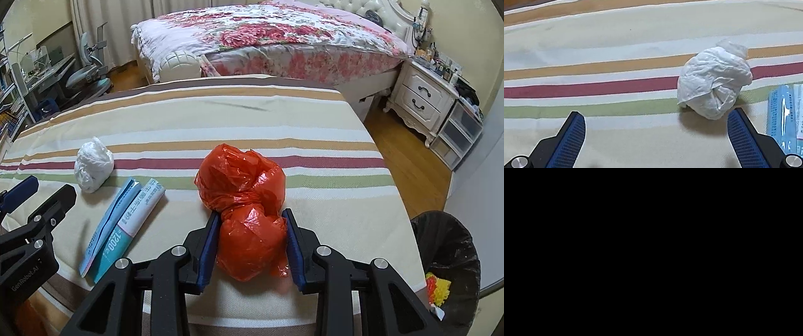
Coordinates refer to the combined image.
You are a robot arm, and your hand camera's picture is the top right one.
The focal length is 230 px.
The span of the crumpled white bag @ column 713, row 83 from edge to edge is 5.0 cm.
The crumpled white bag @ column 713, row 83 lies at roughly 13.1 cm from the camera.
